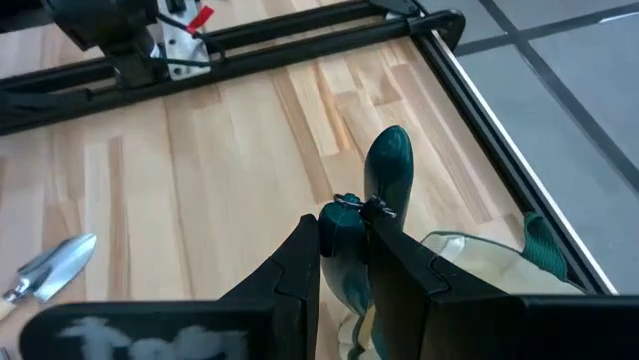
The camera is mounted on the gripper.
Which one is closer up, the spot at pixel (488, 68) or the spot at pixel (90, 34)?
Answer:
spot at pixel (90, 34)
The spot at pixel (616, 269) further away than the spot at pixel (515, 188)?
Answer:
yes
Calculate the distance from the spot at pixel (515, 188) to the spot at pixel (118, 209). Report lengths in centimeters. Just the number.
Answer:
43.2
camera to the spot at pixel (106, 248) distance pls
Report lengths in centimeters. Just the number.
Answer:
33.1
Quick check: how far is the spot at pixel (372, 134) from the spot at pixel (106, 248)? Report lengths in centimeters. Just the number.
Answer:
31.5
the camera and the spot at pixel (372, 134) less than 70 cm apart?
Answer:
yes
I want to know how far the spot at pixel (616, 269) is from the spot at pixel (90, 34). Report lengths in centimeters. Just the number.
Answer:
157.9
